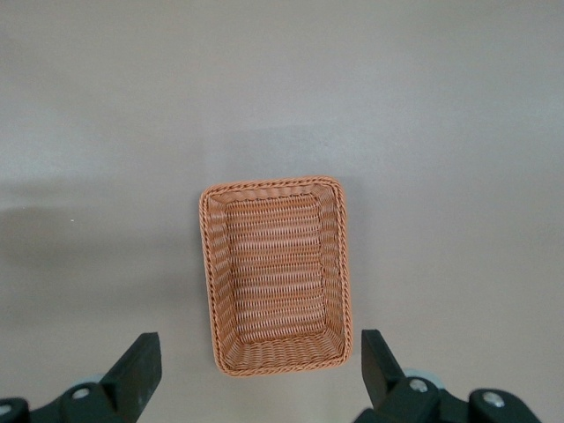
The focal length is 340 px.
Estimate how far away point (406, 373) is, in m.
0.67
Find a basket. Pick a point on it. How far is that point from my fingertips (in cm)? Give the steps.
Where the fingertips would meet: at (261, 337), depth: about 16.4 cm
Basket: at (275, 233), depth: about 63.2 cm
Forward = object depth - fingertip depth = 63.2 - 16.4 = 46.8 cm
Right of the fingertips: about -0.5 cm
Down from the fingertips: about -2.2 cm
Distance = sqrt(forward^2 + right^2 + down^2) = sqrt(46.8^2 + (-0.5)^2 + (-2.2)^2) = 46.9 cm
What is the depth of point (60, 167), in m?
0.61
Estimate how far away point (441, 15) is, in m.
0.61
